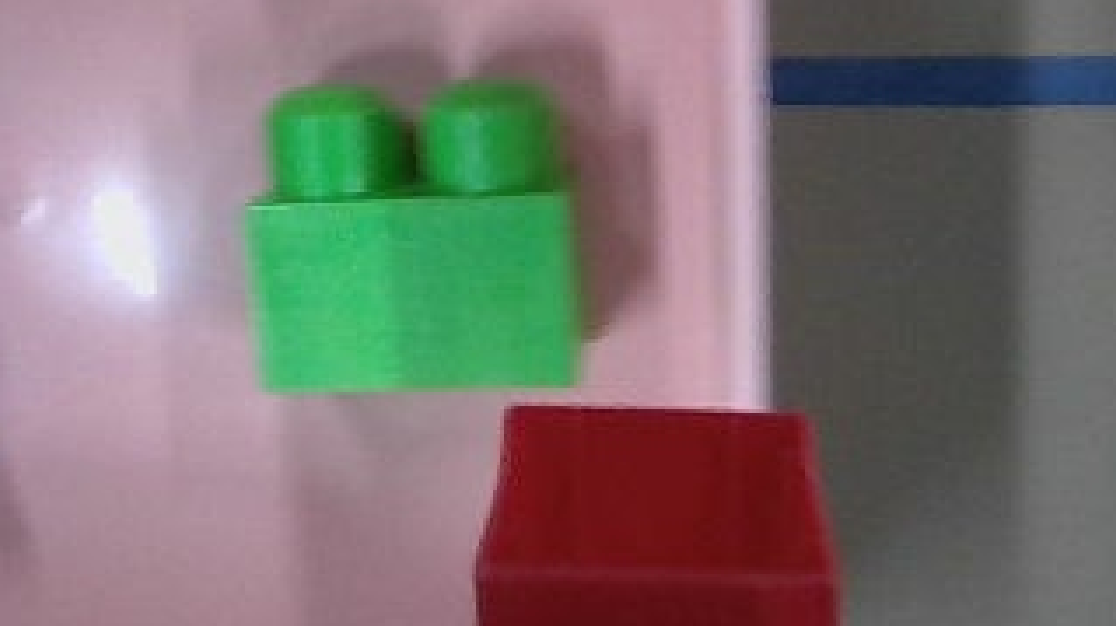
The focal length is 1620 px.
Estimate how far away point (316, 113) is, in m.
0.301
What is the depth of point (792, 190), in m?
0.303
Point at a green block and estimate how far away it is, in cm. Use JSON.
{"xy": [411, 260], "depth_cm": 29.8}
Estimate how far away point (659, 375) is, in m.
0.312
